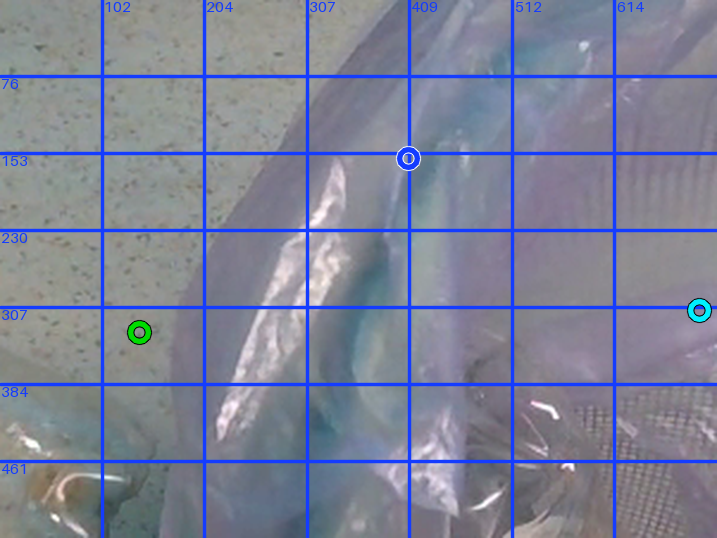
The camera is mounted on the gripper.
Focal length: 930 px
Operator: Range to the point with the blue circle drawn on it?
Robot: About 0.081 metres
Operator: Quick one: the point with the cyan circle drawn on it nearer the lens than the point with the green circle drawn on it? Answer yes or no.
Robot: Yes
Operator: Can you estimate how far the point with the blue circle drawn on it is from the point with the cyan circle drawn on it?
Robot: About 0.166 metres
